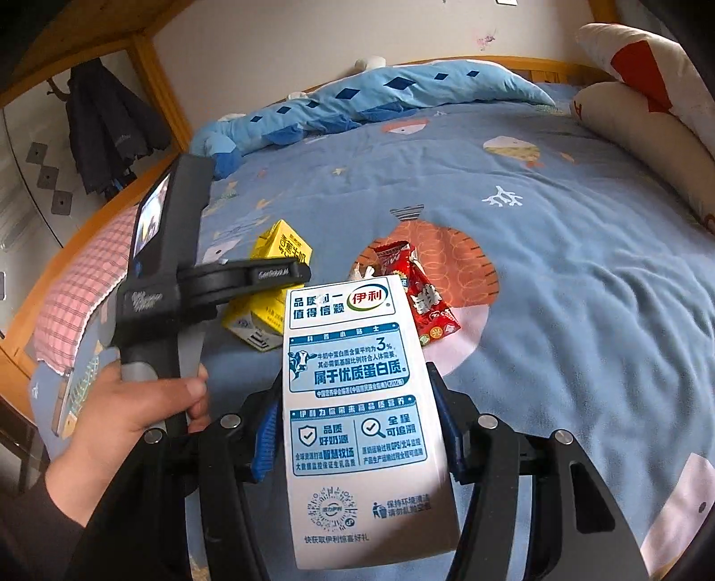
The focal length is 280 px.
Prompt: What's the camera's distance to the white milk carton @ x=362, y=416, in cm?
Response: 7.9

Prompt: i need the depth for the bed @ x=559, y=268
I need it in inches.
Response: 7.1

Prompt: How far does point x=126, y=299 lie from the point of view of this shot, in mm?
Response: 90

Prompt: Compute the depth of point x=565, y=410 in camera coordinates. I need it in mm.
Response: 114

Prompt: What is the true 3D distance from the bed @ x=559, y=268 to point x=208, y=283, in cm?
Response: 24.9

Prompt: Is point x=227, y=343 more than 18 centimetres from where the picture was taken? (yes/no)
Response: yes

